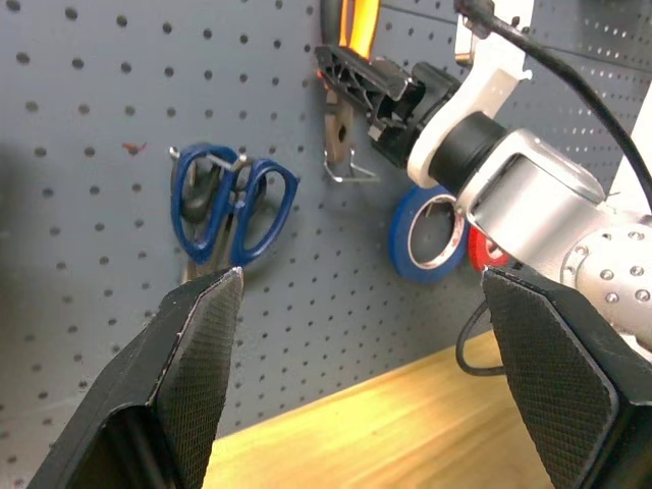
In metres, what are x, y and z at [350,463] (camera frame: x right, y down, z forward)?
(0.026, 0.207, 0.382)

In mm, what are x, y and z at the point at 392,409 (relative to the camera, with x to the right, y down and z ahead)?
(77, 180, 441)

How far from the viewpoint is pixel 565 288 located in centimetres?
8.2

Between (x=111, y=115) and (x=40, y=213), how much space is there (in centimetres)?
7.7

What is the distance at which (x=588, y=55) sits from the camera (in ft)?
1.627

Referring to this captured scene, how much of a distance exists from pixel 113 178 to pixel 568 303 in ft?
0.894

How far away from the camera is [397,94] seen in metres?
0.232

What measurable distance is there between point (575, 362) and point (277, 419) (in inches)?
15.37

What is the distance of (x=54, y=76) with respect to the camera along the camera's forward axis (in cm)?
23.1

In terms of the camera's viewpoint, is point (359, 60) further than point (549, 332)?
Yes

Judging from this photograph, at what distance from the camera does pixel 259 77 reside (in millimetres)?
290

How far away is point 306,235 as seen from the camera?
0.363 metres

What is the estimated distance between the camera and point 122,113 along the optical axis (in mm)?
255

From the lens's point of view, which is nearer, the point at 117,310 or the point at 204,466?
the point at 204,466

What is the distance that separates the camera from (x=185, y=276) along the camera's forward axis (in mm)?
315

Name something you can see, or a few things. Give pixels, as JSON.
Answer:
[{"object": "wire hook", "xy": [355, 169]}]

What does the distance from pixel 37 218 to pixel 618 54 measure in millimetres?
683

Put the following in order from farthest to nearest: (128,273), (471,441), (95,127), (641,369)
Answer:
(471,441), (128,273), (95,127), (641,369)
